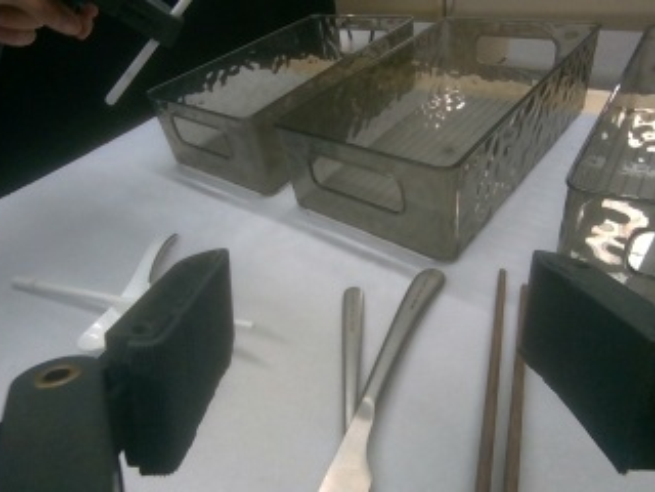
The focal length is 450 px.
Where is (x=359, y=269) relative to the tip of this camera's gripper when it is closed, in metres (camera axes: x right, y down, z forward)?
(0.011, 0.010, 0.200)

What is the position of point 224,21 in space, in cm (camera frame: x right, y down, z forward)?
(-16.7, -36.3, 72.2)

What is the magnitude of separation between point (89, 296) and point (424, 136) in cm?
32.3

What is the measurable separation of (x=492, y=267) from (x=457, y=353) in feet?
0.24

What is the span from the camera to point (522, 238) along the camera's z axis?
0.997 feet

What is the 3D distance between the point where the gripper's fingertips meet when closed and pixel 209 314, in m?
0.04

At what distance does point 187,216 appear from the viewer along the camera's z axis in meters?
0.40

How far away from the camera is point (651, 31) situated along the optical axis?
14.21 inches

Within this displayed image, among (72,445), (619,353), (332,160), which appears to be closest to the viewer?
(72,445)

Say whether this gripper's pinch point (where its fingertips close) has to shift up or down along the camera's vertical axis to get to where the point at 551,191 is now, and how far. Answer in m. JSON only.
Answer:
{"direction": "up", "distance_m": 0.048}

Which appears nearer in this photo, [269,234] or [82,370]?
[82,370]

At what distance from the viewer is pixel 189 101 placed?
0.47 meters

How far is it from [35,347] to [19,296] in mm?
70

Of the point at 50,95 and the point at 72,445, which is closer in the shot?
the point at 72,445

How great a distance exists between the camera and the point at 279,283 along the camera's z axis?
0.32m

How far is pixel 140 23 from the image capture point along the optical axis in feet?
1.10

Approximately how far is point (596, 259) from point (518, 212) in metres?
0.10

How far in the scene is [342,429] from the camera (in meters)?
0.23

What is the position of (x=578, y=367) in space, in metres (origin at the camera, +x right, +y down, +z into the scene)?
(0.047, 0.023, 0.081)

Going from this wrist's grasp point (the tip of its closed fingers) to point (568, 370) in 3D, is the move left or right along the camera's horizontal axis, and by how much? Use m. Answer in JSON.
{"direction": "right", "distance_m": 0.035}

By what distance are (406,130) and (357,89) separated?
7.8cm

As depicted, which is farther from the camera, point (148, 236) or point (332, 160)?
point (148, 236)

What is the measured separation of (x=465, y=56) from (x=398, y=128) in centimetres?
11.0

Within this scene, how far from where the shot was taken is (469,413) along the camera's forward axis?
0.722 ft

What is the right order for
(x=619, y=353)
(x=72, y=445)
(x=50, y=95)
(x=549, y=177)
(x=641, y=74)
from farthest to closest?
(x=50, y=95) > (x=641, y=74) > (x=549, y=177) > (x=619, y=353) > (x=72, y=445)

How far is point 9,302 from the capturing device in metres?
0.35

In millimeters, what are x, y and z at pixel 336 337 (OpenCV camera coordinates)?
(6, 55, 271)
